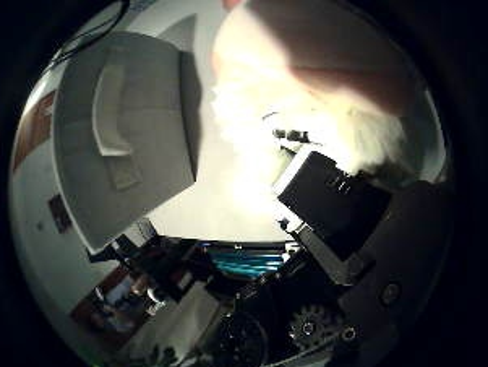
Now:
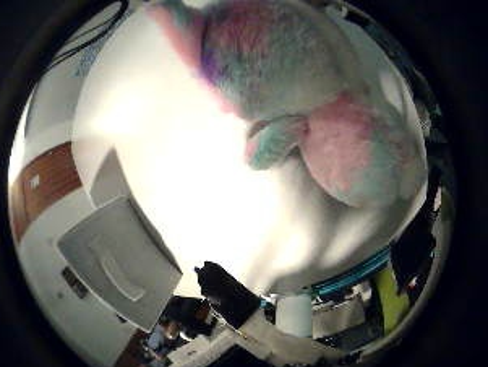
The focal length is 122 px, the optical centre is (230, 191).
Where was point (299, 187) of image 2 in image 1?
out of view
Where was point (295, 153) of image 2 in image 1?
out of view
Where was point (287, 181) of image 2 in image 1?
out of view
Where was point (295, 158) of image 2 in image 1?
out of view
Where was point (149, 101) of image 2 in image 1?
out of view
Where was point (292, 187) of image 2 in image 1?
out of view
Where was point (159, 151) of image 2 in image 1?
out of view
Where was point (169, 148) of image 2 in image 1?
out of view
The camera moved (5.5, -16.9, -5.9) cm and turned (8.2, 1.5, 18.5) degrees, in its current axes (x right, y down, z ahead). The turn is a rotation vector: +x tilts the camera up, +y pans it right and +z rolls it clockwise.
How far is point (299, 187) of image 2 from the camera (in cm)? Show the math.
In image 1: out of view, so can't triangulate
Depth ~ 10.4 cm
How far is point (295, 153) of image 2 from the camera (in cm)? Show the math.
In image 1: out of view, so can't triangulate
Depth ~ 9.4 cm
